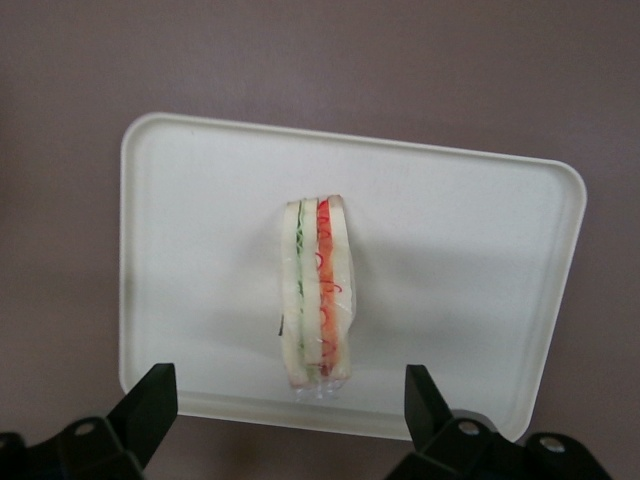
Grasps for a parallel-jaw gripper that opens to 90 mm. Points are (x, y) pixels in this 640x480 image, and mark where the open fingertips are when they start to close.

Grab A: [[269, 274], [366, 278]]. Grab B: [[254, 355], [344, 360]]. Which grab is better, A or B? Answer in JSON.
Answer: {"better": "A", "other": "finger_hits_object"}

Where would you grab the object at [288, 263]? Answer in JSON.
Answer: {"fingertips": [[273, 295], [364, 295]]}

